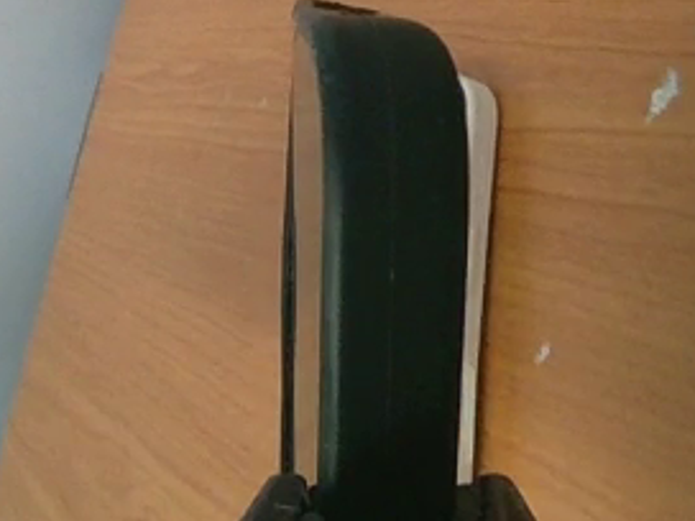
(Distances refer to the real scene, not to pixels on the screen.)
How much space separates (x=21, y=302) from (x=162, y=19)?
0.799ft

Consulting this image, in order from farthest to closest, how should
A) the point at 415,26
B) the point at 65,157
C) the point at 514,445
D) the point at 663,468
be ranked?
the point at 65,157 → the point at 514,445 → the point at 663,468 → the point at 415,26

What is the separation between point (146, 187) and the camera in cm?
49.3

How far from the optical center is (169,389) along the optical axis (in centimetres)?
43.0

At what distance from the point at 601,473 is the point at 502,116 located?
10.4cm

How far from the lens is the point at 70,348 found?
0.539m

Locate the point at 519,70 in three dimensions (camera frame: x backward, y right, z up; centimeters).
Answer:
(-28.1, 4.9, 5.4)

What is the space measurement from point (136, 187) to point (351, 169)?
0.443 meters

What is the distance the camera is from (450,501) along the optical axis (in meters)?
0.082

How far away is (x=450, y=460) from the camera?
0.081m

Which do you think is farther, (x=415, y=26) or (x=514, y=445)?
(x=514, y=445)

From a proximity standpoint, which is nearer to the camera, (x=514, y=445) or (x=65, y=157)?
(x=514, y=445)

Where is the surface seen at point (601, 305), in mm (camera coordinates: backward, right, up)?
(-241, 61, -10)

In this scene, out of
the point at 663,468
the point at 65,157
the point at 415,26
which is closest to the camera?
the point at 415,26

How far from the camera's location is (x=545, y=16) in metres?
0.276

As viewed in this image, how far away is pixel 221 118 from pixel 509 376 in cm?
22.1

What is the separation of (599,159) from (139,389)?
0.883 feet

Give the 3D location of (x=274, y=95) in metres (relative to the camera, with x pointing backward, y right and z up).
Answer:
(-0.401, -0.029, 0.067)

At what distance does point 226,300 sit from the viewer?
40.3cm

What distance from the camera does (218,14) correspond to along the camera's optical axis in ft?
1.525

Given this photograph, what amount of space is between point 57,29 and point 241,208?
12.07 inches

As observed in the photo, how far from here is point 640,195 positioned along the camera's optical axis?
0.237m

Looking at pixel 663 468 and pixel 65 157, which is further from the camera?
pixel 65 157
